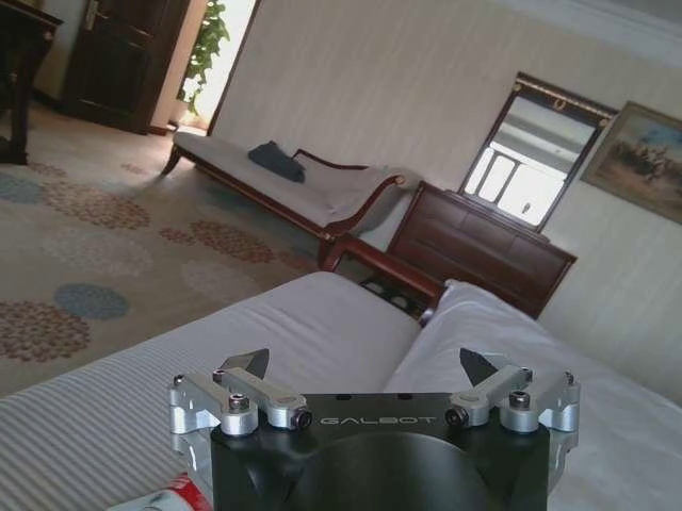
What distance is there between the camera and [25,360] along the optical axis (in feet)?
3.801

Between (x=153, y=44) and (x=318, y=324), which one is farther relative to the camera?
(x=153, y=44)

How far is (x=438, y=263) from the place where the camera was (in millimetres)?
3028

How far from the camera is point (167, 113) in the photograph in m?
4.499

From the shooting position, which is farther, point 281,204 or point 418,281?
point 281,204

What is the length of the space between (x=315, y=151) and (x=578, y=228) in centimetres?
218.7

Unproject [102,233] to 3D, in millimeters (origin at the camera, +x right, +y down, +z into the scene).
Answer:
(-1168, -142, 2018)

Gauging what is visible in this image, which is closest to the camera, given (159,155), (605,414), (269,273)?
(605,414)

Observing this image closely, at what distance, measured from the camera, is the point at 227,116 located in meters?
3.898

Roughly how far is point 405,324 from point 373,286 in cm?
154.3

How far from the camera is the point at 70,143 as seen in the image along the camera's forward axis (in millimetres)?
3034

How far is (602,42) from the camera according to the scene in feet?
9.595

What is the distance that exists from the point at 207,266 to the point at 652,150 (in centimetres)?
305.4

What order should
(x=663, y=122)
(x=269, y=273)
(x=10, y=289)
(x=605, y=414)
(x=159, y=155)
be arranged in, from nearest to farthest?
(x=605, y=414)
(x=10, y=289)
(x=269, y=273)
(x=663, y=122)
(x=159, y=155)

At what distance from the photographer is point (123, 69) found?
12.352ft

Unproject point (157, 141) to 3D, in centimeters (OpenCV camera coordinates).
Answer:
(-192.7, -125.6, 430.0)

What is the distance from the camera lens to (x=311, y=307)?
1223 mm

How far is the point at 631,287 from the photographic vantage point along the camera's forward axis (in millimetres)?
3056

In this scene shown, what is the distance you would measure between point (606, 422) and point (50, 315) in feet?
5.254

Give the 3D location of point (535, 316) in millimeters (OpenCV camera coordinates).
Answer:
(1307, 369, 2876)

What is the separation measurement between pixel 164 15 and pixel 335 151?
2050 millimetres

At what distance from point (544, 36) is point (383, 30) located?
121.1cm

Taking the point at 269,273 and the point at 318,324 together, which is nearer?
the point at 318,324
